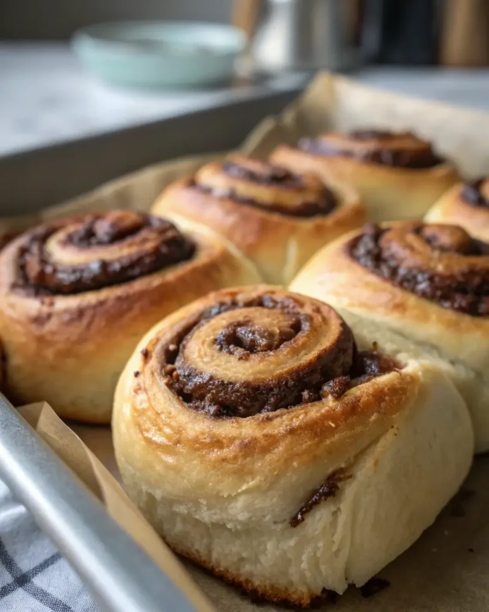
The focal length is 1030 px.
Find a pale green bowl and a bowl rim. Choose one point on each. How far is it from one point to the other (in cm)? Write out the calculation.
Pale green bowl: at (159, 53), depth ≈ 74.8 cm
Bowl rim: at (128, 24), depth ≈ 85.7 cm
Gap across the image ≈ 6.2 cm
Depth gap = 85.7 - 74.8 = 10.9 cm
Total distance = √(gap across the image² + depth gap²) = √(6.2² + 10.9²) = 12.5 cm
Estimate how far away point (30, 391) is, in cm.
50.4
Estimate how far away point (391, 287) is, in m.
0.48
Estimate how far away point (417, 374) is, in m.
0.45
